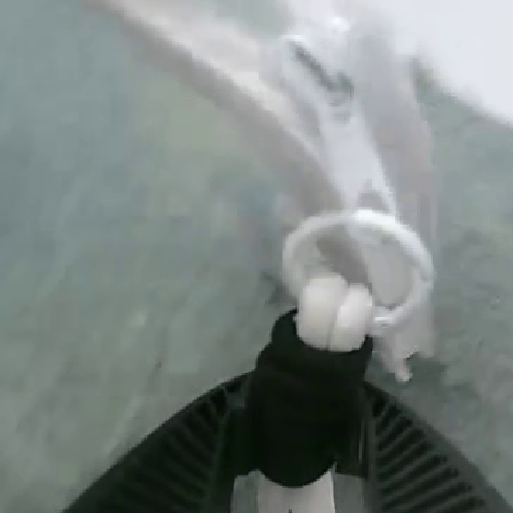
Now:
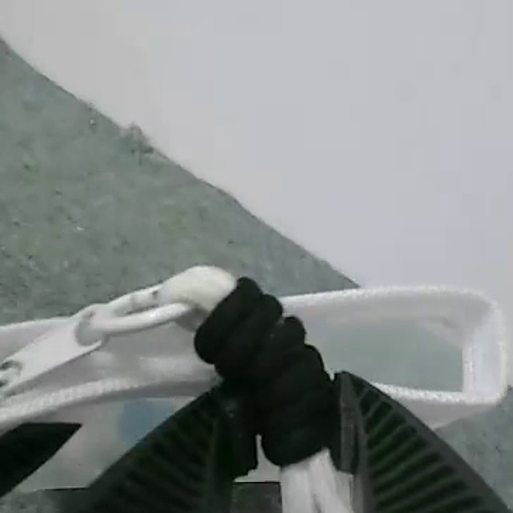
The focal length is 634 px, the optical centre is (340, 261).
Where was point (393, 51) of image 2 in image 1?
out of view
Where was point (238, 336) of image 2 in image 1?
moved
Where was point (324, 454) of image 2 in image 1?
moved
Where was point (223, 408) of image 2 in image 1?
on the gripper
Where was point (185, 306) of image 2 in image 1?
moved
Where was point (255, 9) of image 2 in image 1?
out of view
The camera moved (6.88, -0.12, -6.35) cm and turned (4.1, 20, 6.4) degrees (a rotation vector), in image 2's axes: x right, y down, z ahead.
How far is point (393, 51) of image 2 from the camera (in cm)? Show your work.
Same point in image 1: out of view, so can't triangulate
Estimated depth ≈ 42.5 cm
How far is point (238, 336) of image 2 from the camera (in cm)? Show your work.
Same point in image 1: it moved, so can't triangulate
Estimated depth ≈ 13.1 cm
